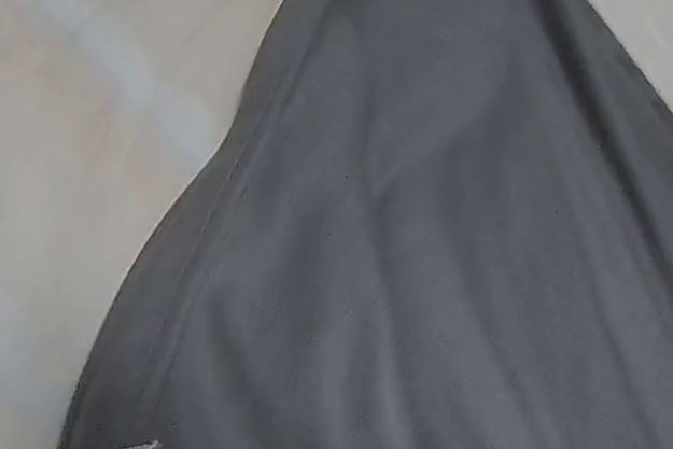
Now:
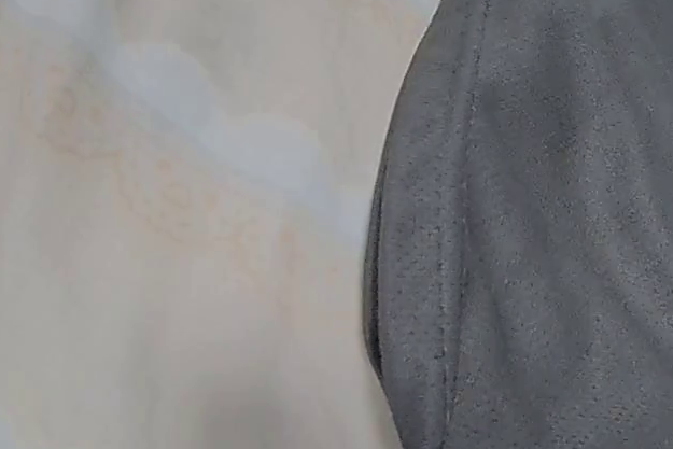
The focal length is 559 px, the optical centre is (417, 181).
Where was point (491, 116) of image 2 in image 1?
[220, 300]
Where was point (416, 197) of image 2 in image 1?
[111, 391]
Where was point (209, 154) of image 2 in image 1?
out of view
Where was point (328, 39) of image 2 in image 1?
[66, 198]
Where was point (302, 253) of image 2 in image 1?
out of view
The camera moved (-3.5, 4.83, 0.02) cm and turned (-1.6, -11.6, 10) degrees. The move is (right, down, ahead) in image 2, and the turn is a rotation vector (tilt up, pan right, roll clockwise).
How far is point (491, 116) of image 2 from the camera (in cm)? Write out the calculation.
Same point in image 1: (220, 300)
Lens distortion: too large to triangulate
Depth by eye ~ 14.1 cm
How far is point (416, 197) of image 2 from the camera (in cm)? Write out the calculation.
Same point in image 1: (111, 391)
Lens distortion: too large to triangulate
Depth by eye ~ 12.0 cm
